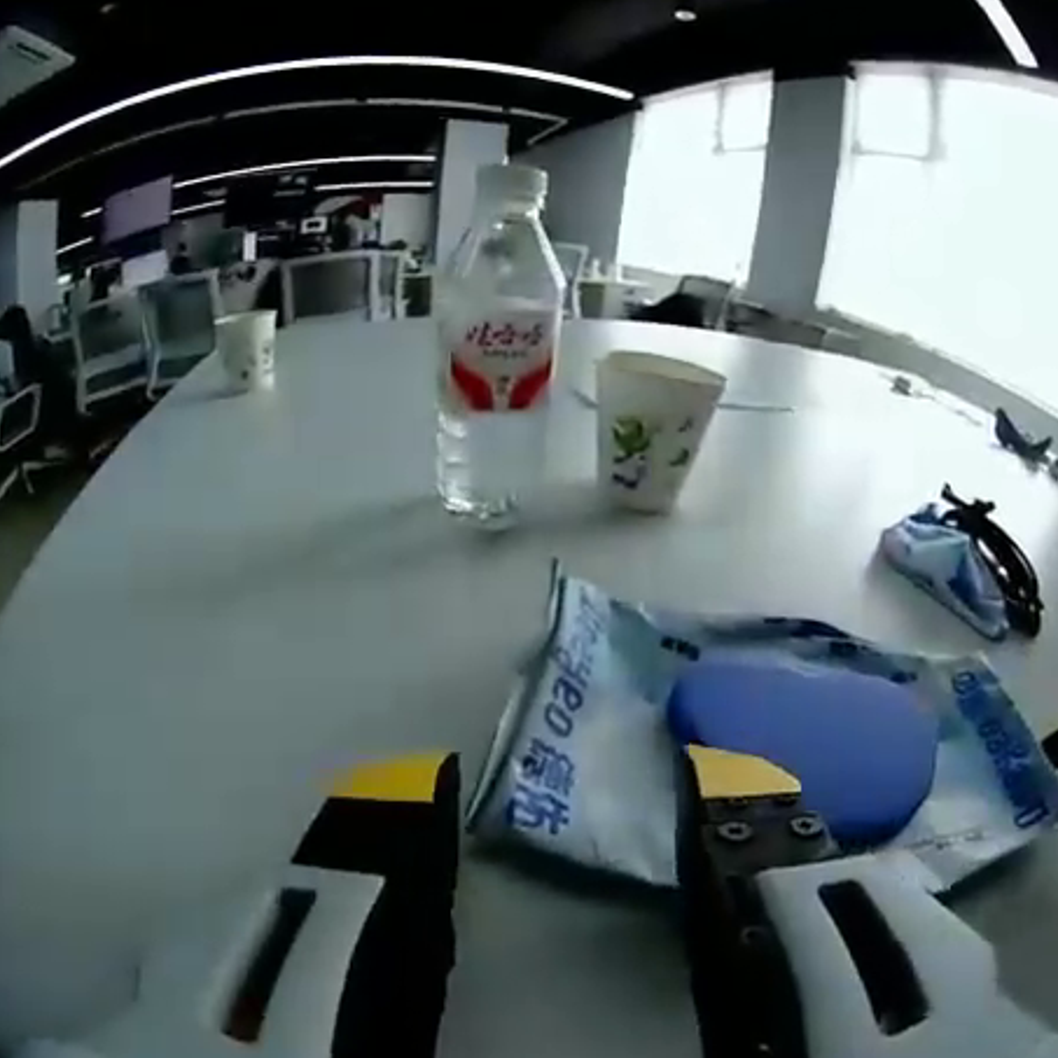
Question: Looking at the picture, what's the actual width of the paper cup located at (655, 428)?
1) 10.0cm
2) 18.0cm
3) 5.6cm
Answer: 3

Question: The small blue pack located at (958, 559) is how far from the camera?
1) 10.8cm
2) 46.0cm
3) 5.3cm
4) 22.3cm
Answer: 4

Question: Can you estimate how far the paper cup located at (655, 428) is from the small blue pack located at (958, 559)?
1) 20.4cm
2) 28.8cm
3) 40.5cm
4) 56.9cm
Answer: 1

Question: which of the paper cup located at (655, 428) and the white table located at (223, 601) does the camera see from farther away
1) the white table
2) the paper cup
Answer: 2

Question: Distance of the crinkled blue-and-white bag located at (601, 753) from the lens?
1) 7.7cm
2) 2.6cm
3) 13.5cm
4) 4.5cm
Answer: 3

